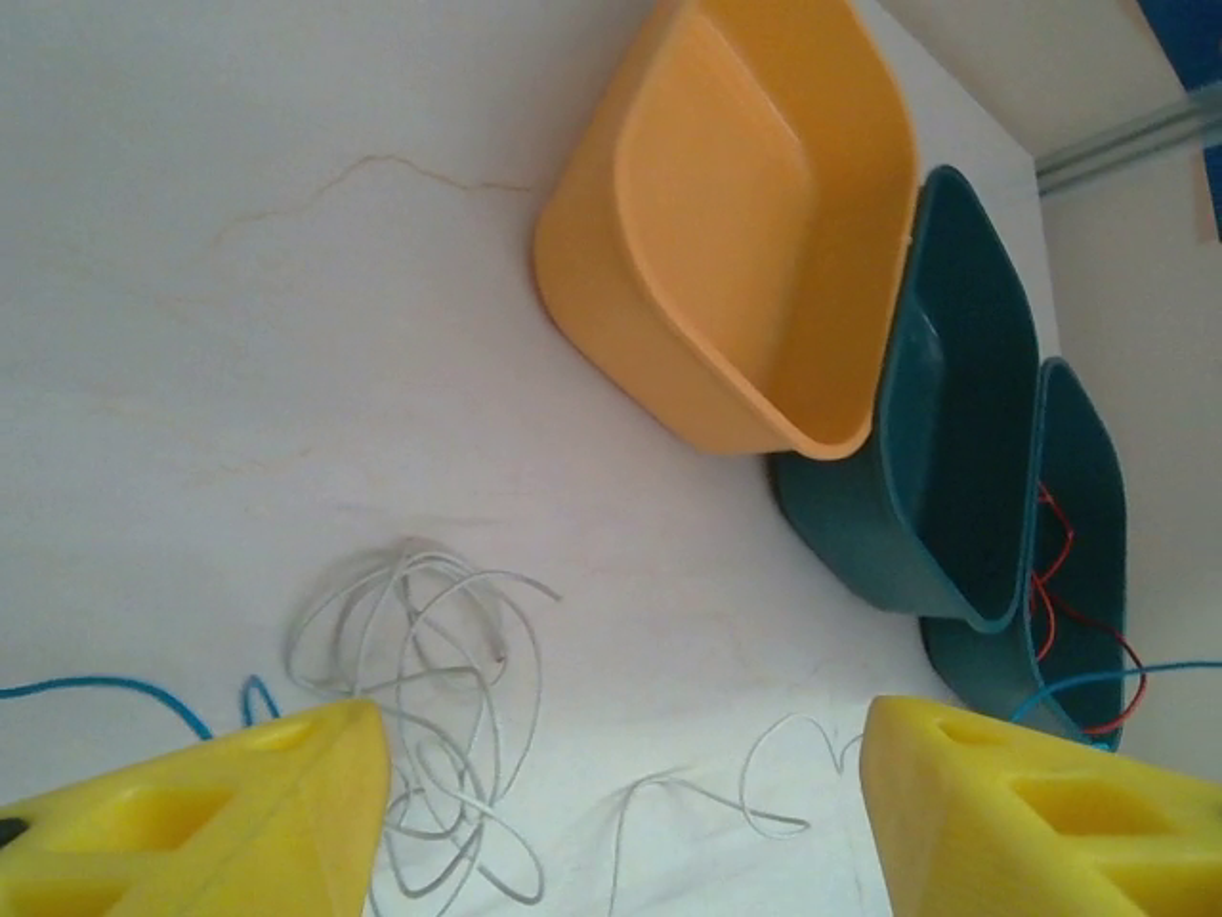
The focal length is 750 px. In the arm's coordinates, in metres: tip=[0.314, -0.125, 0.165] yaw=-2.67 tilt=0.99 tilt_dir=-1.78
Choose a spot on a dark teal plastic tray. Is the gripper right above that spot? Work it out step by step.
Dark teal plastic tray: at (927, 486)
Going straight down, the gripper lands at: (242, 697)
Offset right in the picture ≈ 0.385 m
Offset up in the picture ≈ 0.110 m
Picture right, in the arm's axes = (cos(yaw), sin(yaw)) = (cos(-2.67), sin(-2.67)) = (-0.891, -0.454)
Picture up, in the arm's axes = (-sin(yaw), cos(yaw)) = (0.454, -0.891)
Move = offset right × picture right + offset up × picture up = 0.385 × (-0.891, -0.454) + 0.110 × (0.454, -0.891) = (-0.293, -0.273) m
Goal = tip + move = (0.314, -0.125) + (-0.293, -0.273) = (0.021, -0.398) m
Distance to move = √((-0.293)² + (-0.273)²) = 0.400 m
Lined up (within 0.02 m)? 0.400 ≥ 0.02, so no
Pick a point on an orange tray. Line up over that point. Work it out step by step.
Orange tray: at (722, 230)
Going straight down, the gripper lands at: (242, 697)
Offset right in the picture ≈ 0.198 m
Offset up in the picture ≈ 0.214 m
Picture right, in the arm's axes = (cos(yaw), sin(yaw)) = (cos(-2.67), sin(-2.67)) = (-0.891, -0.454)
Picture up, in the arm's axes = (-sin(yaw), cos(yaw)) = (0.454, -0.891)
Move = offset right × picture right + offset up × picture up = 0.198 × (-0.891, -0.454) + 0.214 × (0.454, -0.891) = (-0.079, -0.281) m
Goal = tip + move = (0.314, -0.125) + (-0.079, -0.281) = (0.235, -0.406) m
Distance to move = √((-0.079)² + (-0.281)²) = 0.292 m
Already lined up (within 0.02 m)? 0.292 ≥ 0.02, so no
